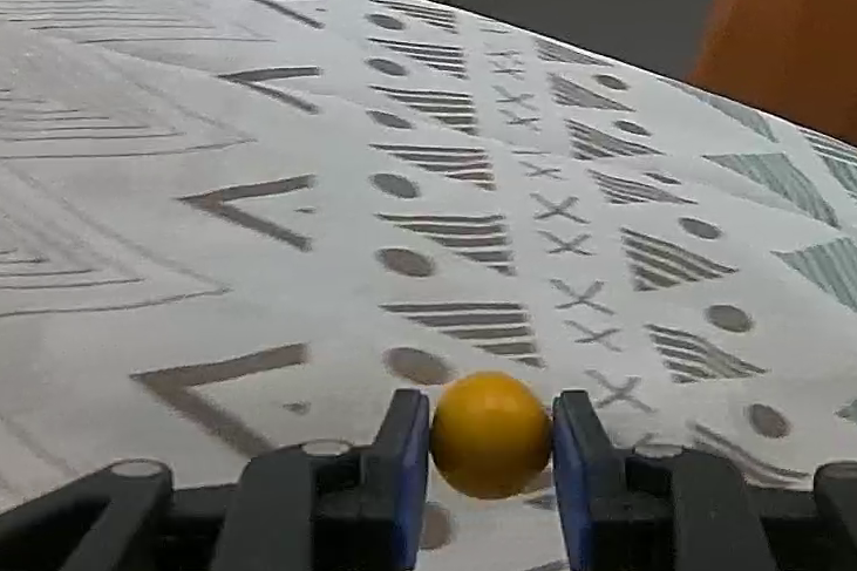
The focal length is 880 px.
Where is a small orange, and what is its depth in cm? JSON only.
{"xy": [488, 425], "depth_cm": 13.4}
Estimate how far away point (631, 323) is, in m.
0.299
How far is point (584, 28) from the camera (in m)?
1.763
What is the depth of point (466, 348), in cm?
25.5
